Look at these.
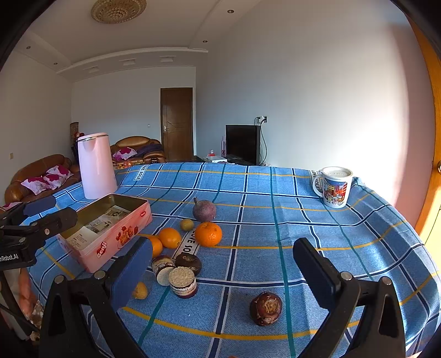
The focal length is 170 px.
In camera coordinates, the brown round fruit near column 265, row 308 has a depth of 14.4 cm.
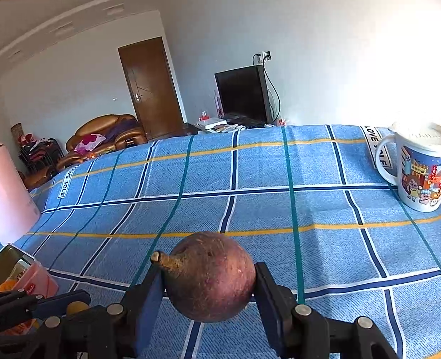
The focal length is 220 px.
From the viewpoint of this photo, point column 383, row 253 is 15.7 cm away.
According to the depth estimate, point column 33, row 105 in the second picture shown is 288.5 cm from the camera.
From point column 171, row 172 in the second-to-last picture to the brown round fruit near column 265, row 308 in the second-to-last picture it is 51.5 cm.
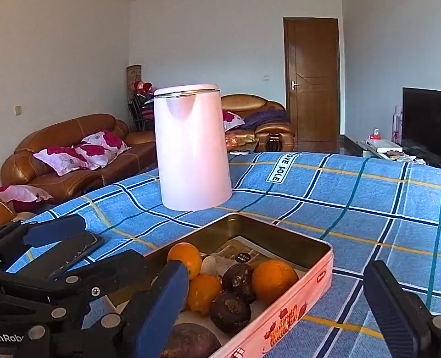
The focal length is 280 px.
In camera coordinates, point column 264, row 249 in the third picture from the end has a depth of 26.3 cm.
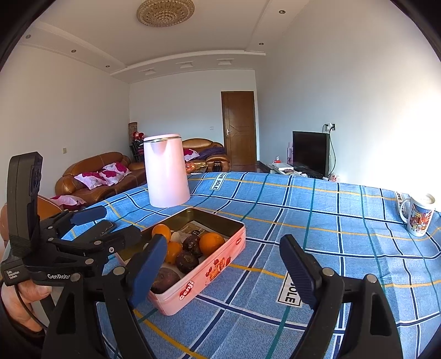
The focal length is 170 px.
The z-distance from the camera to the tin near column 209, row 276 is 22.2 cm.
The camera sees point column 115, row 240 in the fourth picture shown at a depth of 12.1 cm.
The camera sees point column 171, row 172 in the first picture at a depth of 56.9 cm.
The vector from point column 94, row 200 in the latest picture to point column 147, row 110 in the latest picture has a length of 328.5 cm.
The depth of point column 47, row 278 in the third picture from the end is 17.4 cm.
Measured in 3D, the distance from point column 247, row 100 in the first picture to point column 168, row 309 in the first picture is 226.1 cm.
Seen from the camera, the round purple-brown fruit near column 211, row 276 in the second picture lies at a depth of 8.7 cm.
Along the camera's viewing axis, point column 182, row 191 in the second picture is 31.6 cm out.
